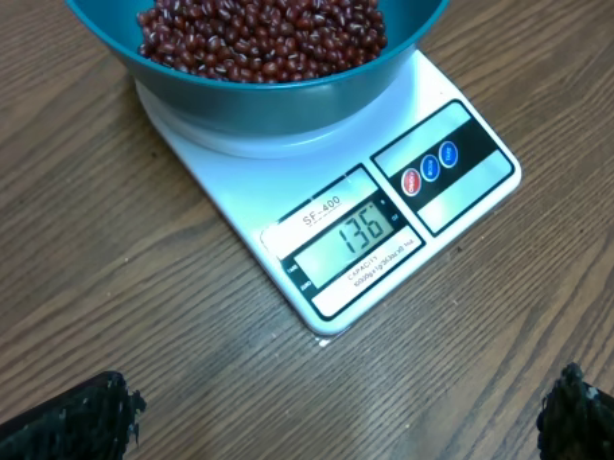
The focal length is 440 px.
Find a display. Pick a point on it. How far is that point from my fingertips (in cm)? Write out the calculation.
Where the fingertips would meet: pixel (342, 397), depth ≈ 9.5 cm
Display: pixel (352, 237), depth ≈ 22.5 cm
Forward = object depth − fingertip depth = 22.5 − 9.5 = 13.0 cm
Right of the fingertips ≈ 0.3 cm
Down from the fingertips ≈ -3.7 cm
Straight-line distance = √(forward² + right² + down²) = √(13.0² + 0.3² + (-3.7)²) = 13.5 cm
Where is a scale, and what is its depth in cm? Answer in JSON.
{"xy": [346, 199], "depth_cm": 22.9}
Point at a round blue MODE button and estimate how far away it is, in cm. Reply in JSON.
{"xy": [447, 148], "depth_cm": 24.6}
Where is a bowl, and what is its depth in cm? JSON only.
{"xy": [265, 109], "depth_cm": 16.9}
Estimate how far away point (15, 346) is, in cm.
21.0
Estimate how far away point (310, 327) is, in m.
0.213
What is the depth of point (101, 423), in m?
0.085
